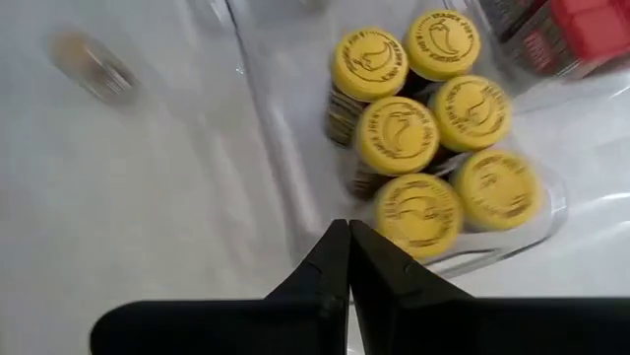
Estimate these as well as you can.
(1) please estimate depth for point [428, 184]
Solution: about 18.7 cm
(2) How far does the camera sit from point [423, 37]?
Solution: about 20.4 cm
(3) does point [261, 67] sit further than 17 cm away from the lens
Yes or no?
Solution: yes
